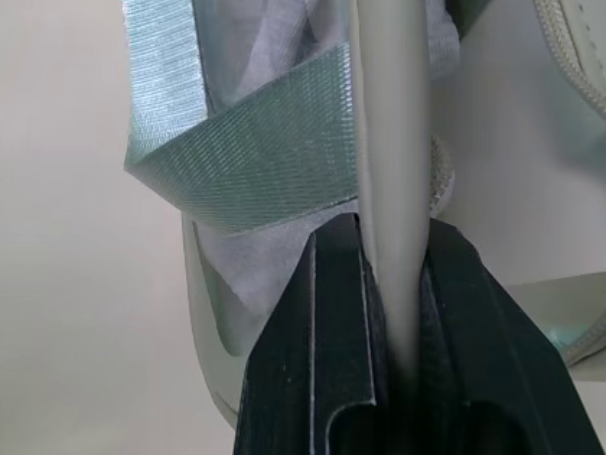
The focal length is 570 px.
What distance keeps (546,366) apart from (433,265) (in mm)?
17

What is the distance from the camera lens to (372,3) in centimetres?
7.0

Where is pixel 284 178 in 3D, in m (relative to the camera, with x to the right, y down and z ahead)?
(-0.004, -0.010, 0.114)

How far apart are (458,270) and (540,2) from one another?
0.167 feet

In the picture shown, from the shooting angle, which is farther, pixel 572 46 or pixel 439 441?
pixel 572 46

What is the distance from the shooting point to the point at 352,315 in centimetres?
6.4

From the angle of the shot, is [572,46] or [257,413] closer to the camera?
[257,413]

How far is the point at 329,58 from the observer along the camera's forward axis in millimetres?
81

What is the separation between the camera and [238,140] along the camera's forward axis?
0.362 feet

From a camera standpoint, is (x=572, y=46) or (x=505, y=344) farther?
(x=572, y=46)

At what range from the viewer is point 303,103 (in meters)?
0.093

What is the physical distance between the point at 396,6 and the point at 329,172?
0.139 ft

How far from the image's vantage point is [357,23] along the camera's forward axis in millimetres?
71

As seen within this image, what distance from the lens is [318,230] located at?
7.8 centimetres

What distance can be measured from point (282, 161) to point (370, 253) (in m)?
0.044

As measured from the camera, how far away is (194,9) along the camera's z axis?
0.144 metres

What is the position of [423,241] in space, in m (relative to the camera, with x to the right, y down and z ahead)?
(0.015, 0.002, 0.071)

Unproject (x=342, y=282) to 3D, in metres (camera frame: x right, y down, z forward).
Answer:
(0.005, 0.006, 0.068)

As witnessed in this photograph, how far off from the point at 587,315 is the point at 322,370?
0.174 ft

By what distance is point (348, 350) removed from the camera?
6.1cm
